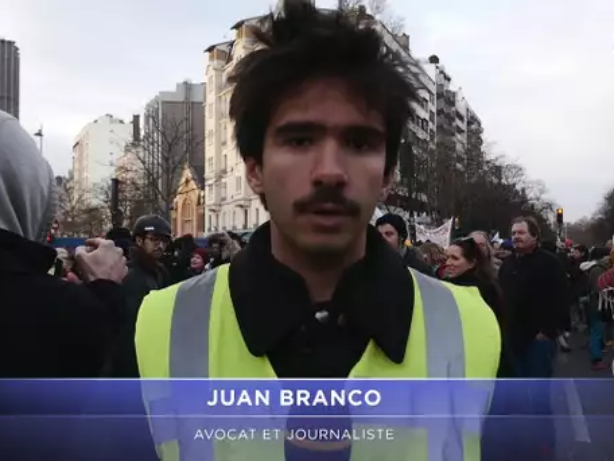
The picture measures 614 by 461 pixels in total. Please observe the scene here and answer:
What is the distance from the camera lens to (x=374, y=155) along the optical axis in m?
1.60

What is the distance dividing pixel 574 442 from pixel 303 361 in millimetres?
542

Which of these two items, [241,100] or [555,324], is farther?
[555,324]

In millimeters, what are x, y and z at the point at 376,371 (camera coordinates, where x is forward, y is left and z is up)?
(1546, -135, -274)

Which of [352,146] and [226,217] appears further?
[226,217]

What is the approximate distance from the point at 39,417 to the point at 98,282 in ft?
2.63

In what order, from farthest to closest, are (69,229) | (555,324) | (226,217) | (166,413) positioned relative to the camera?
1. (226,217)
2. (69,229)
3. (555,324)
4. (166,413)

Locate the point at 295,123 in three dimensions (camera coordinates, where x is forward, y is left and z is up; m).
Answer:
(1.57, 0.02, 0.21)

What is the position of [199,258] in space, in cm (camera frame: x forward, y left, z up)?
(992, 134, -35)

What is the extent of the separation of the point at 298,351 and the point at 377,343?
0.52 feet

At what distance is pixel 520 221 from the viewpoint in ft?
23.6

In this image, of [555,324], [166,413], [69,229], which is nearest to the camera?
[166,413]

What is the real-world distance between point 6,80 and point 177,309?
2679mm

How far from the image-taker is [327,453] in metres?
1.48

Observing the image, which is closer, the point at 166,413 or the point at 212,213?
the point at 166,413

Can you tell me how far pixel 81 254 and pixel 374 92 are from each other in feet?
3.97

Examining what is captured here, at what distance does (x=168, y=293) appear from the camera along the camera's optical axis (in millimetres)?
1683

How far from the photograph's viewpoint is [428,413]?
60.1 inches

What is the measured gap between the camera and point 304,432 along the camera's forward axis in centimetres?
149

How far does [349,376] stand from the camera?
1531 millimetres

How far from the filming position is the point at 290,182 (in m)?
1.57

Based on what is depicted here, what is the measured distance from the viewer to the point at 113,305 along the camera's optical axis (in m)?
2.11

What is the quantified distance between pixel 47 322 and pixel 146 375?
0.29m
